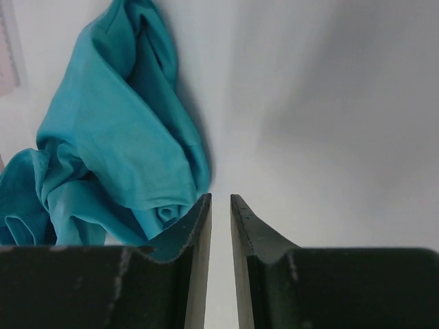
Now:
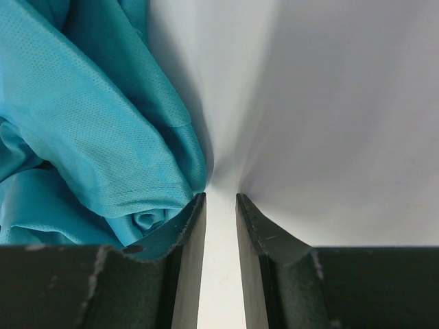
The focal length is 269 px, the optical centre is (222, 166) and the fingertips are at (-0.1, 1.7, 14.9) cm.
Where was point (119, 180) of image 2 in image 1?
[149, 182]
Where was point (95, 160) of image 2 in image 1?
[134, 167]
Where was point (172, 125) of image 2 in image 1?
[189, 144]
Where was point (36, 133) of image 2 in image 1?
[91, 150]
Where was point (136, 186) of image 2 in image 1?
[161, 186]
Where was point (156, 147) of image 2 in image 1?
[178, 159]
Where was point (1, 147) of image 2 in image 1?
[56, 162]
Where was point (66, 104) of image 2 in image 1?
[120, 129]
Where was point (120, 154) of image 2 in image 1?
[152, 163]
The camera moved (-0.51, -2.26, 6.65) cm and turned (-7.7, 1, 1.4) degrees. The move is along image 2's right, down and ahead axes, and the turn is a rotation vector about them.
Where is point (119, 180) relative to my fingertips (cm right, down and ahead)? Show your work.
In image 1: (149, 182)
Lens distortion: small
With the camera's turn undone = (149, 182) rotated by (7.7, -1, -1.4) degrees = (144, 148)
Shift in y = 148 - 180 = -32 px
Pixels from centre = 148 - 166 = -18 px
Depth = (focal length * move down - pixels from centre * move ahead) / shift = (269 * (-2.26) - (-18) * 6.65) / (-32) = (-607.94 - (-119.7)) / (-32) = -488.24 / (-32) = 15.3 cm
Right of the camera = (x - centre x) * depth / focal length = (119 - 222) * 15.3 / 269 = -5.9 cm
Down from the camera = (y - centre y) * depth / focal length = (180 - 166) * 15.3 / 269 = 0.8 cm
Offset = (right, down, depth) - fingertips = (-5.9, 0.8, 15.3) - (-0.1, 1.7, 14.9) = (-5.8, -0.9, 0.4) cm
Is that point where the fingertips would close? no
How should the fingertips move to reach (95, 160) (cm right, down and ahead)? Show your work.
In image 1: (134, 167)
Lens distortion: small
With the camera's turn undone = (134, 167) rotated by (7.7, -1, -1.4) degrees = (128, 133)
Shift in x = 128 - 95 = 33 px
Pixels from centre = 128 - 222 = -94 px
Depth = (focal length * move right - pixels from centre * move ahead) / shift = (269 * (-0.51) - (-94) * 6.65) / 33 = (-137.19 - (-625.1)) / 33 = 487.91 / 33 = 14.8 cm
Right of the camera = (x - centre x) * depth / focal length = (95 - 222) * 14.8 / 269 = -7.0 cm
Down from the camera = (y - centre y) * depth / focal length = (160 - 166) * 14.8 / 269 = -0.3 cm
Offset = (right, down, depth) - fingertips = (-7.0, -0.3, 14.8) - (-0.1, 1.7, 14.9) = (-6.9, -2.0, -0.1) cm
Is that point where the fingertips would close? no
